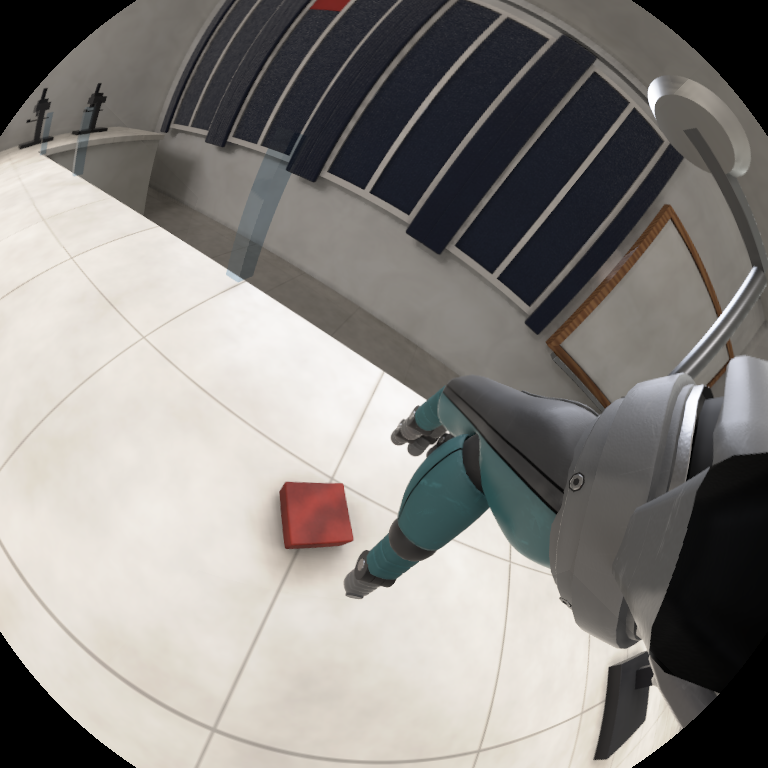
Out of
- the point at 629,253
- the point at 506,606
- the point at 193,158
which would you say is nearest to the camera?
the point at 506,606

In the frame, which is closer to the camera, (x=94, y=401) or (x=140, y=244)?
(x=94, y=401)

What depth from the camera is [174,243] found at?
387 mm

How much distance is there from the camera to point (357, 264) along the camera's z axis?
83.02 inches

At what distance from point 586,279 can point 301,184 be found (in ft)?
7.643

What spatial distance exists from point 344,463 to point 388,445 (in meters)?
0.075

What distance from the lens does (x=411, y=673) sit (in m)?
0.166

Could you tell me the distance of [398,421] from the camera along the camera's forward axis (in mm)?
404

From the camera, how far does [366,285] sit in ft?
7.212

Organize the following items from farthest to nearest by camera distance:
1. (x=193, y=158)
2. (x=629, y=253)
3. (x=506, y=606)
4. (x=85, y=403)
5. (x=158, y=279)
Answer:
1. (x=193, y=158)
2. (x=629, y=253)
3. (x=158, y=279)
4. (x=506, y=606)
5. (x=85, y=403)

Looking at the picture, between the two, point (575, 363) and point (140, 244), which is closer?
point (140, 244)

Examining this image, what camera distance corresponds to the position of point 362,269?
2124mm

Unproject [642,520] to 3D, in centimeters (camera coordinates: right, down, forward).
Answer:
(2.9, 1.5, 1.8)

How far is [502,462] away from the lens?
0.215 feet

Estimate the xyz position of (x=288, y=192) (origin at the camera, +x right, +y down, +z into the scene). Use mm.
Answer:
(-809, -1623, 1843)

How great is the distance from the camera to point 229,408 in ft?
0.897

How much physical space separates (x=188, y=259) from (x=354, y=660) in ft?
2.060

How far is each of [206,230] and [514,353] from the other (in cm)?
303.2

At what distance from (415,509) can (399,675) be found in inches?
9.97

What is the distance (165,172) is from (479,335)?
3.981 m

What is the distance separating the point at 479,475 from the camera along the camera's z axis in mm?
80

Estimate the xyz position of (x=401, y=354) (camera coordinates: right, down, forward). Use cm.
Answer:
(13.8, -23.3, 216.3)

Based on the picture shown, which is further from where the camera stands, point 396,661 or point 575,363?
point 575,363
